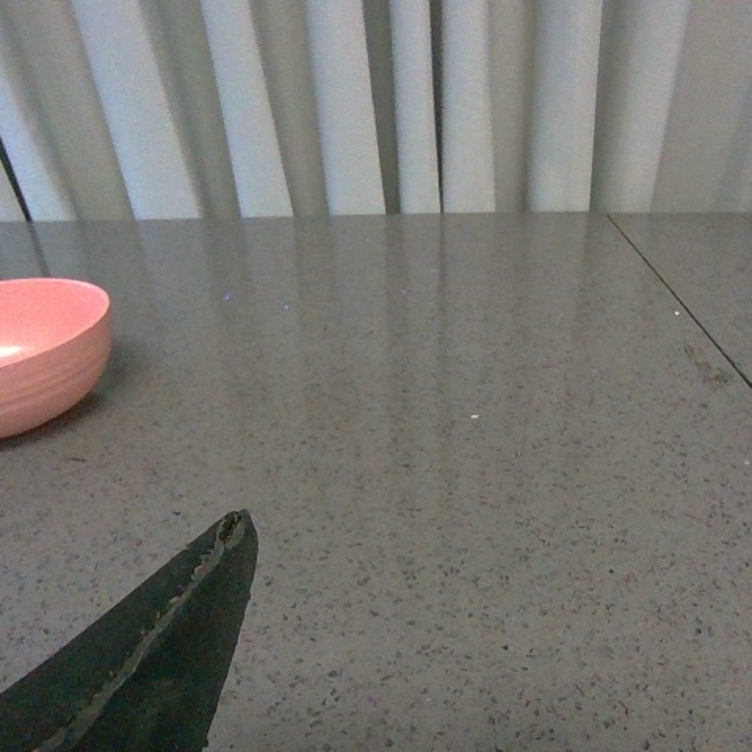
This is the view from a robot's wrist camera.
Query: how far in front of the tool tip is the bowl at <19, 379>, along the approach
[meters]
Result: The bowl at <19, 379>: 0.188m.
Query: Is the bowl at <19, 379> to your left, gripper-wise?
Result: Yes
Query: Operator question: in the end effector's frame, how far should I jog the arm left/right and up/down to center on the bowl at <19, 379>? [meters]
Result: It's 0.215m to the left and 0.081m down in the gripper's frame.
